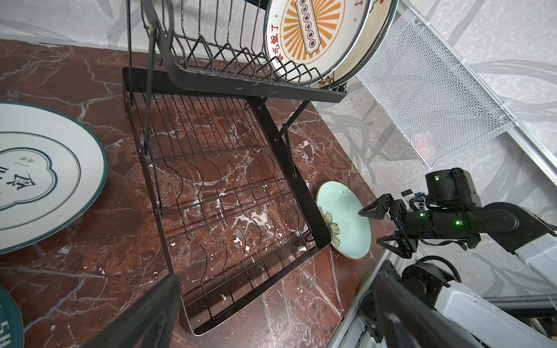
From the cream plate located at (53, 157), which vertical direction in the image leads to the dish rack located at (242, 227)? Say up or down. Down.
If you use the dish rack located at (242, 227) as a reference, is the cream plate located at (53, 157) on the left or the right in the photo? Left.
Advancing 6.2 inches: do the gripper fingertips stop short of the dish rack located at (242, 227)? Yep.
